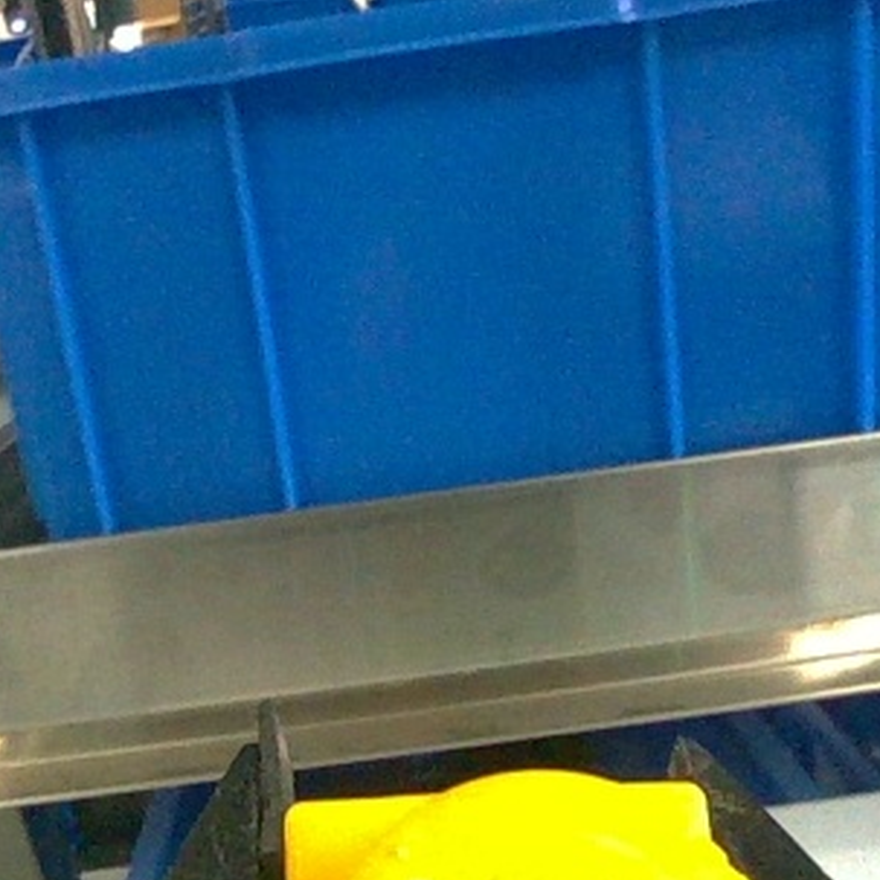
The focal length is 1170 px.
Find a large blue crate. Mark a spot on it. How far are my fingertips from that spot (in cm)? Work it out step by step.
Where the fingertips would meet: pixel (462, 800), depth ~ 10.0 cm
Large blue crate: pixel (544, 227), depth ~ 37.8 cm
Ahead = object depth - fingertip depth = 37.8 - 10.0 = 27.8 cm
Right of the fingertips ~ 5.1 cm
Down from the fingertips ~ -12.3 cm
Distance = sqrt(ahead**2 + right**2 + down**2) = sqrt(27.8**2 + 5.1**2 + (-12.3)**2) = 30.8 cm
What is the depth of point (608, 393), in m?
0.397
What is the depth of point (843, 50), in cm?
36.3
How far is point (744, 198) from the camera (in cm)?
37.7
